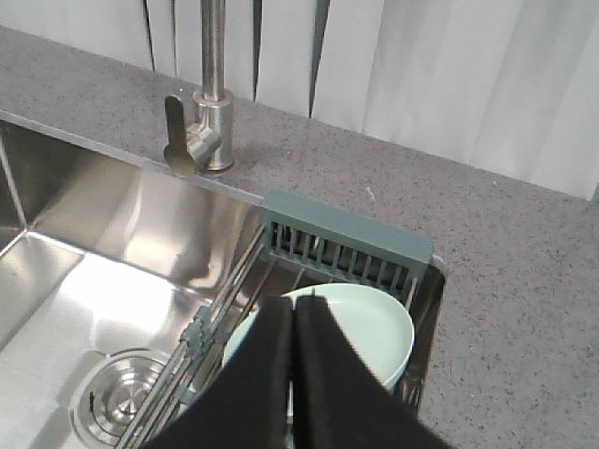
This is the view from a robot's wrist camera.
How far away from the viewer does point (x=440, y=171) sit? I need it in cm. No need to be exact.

Looks like 71 centimeters.

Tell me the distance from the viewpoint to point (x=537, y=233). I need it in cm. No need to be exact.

I'd estimate 64 centimeters.

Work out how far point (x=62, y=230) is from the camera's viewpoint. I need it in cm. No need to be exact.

That's 79 centimeters.

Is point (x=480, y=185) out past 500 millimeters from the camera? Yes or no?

yes

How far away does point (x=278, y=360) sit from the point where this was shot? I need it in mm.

About 90 millimeters from the camera.

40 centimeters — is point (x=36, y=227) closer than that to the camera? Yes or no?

no

